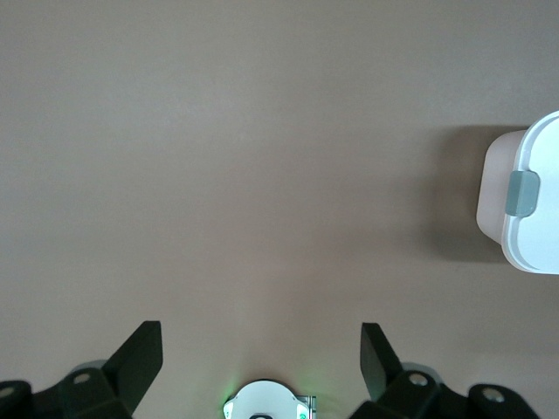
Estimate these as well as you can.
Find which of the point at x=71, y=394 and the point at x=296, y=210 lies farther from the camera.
the point at x=296, y=210

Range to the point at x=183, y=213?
approximately 66.4 cm

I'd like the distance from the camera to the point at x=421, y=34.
approximately 57.7 cm

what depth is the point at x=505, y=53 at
approximately 57.8 cm

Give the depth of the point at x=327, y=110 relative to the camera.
approximately 61.1 cm

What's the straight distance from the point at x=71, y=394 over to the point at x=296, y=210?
approximately 56.6 cm

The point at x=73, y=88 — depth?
approximately 62.0 cm

